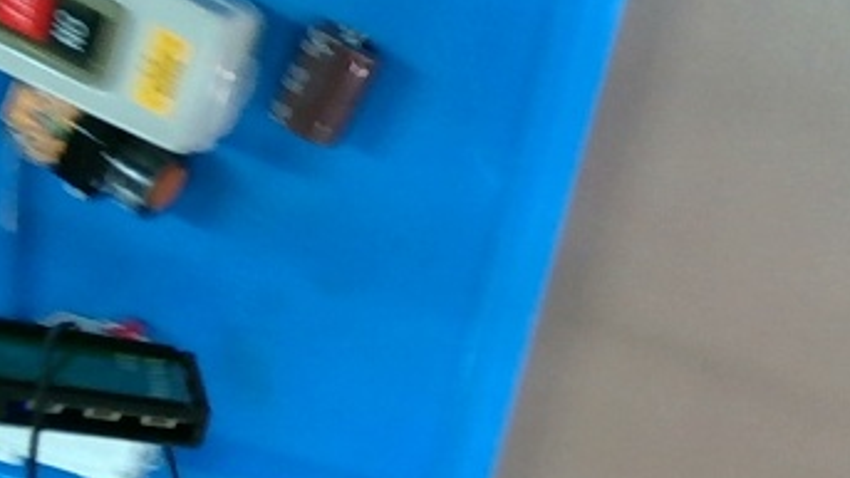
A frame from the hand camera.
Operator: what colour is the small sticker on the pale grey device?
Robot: yellow
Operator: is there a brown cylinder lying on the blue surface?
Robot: yes, there is
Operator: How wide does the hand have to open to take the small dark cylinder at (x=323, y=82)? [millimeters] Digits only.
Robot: 29
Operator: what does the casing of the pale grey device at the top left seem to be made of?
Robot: plastic
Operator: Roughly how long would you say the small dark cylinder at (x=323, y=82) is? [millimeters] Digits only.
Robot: 45
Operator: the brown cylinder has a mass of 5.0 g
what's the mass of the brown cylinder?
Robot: 5.0 g
